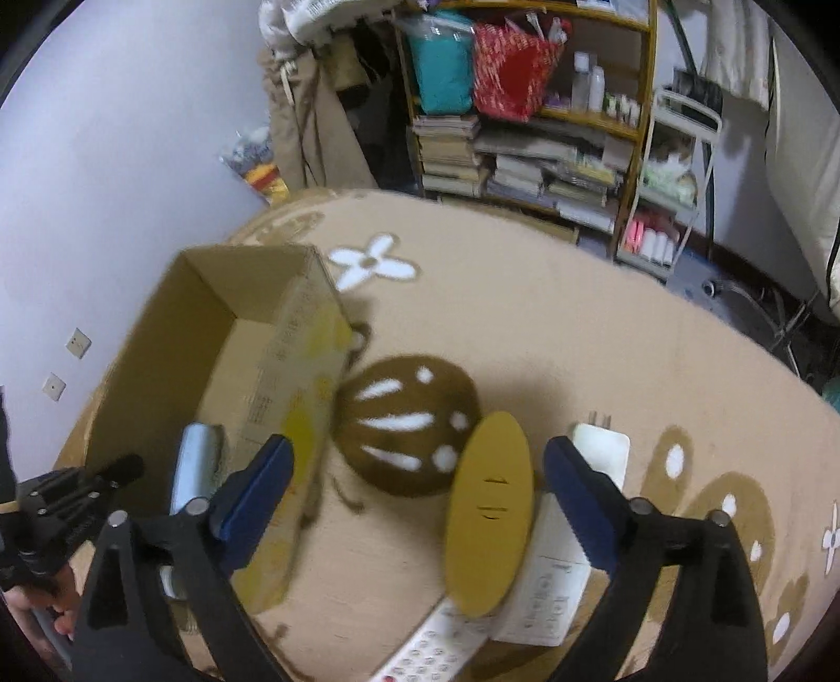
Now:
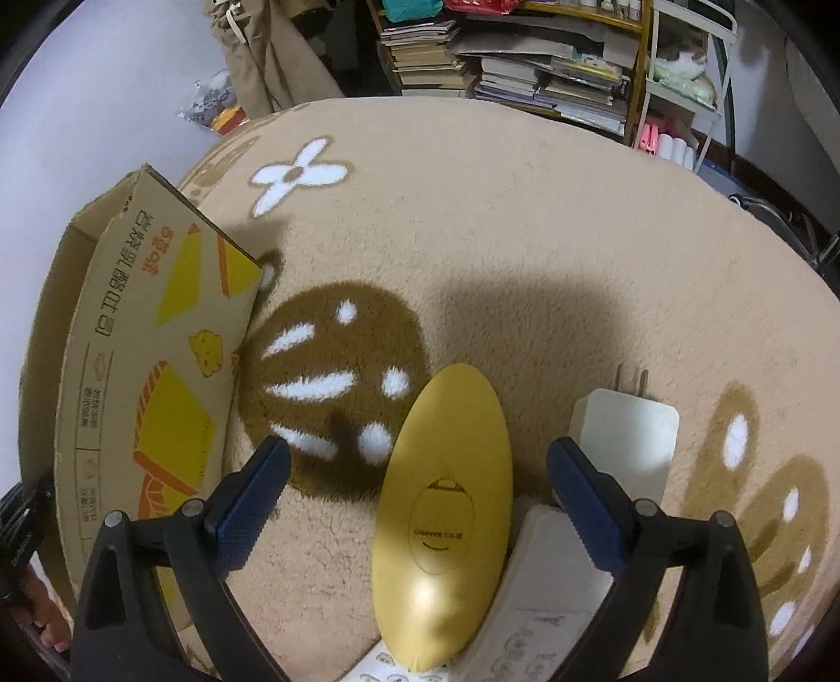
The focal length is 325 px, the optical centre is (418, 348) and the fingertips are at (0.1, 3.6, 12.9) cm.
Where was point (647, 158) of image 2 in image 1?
[626, 271]
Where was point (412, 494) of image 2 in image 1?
[473, 486]
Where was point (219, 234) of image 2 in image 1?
[338, 305]
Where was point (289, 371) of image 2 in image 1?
[380, 410]
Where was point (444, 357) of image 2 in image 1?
[490, 406]
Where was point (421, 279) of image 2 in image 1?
[475, 357]
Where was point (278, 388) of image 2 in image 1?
[371, 421]
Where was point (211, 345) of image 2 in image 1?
[324, 384]
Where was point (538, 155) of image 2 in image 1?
[551, 275]
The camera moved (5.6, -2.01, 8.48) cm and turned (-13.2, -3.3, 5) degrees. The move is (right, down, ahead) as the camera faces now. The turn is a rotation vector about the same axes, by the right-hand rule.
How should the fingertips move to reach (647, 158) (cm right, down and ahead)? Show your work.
In image 1: (626, 271)
Lens distortion: too large to triangulate
Estimated depth ~ 16.5 cm
Right of the camera ~ 17.1 cm
Down from the camera ~ -14.2 cm
Offset = (right, down, depth) - fingertips = (17.1, -14.2, 16.5) - (0.1, 3.6, 12.9) = (17.0, -17.8, 3.6) cm
Would the fingertips close on that exact spot? no
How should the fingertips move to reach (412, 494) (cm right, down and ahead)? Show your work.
In image 1: (473, 486)
Lens distortion: small
Without the rotation = (473, 486) rotated by (13.2, 3.3, -5) degrees = (496, 400)
Shift in y = 400 - 494 = -94 px
Pixels from centre = 400 - 348 = 52 px
Depth = (focal length * move down - pixels from centre * move ahead) / shift = (325 * (-2.01) - 52 * 8.48) / (-94) = (-653.25 - 440.96) / (-94) = -1094.21 / (-94) = 11.6 cm
Right of the camera ~ -0.2 cm
Down from the camera ~ 5.6 cm
Offset = (right, down, depth) - fingertips = (-0.2, 5.6, 11.6) - (0.1, 3.6, 12.9) = (-0.3, 2.0, -1.3) cm
Would the fingertips close on that exact spot? maybe
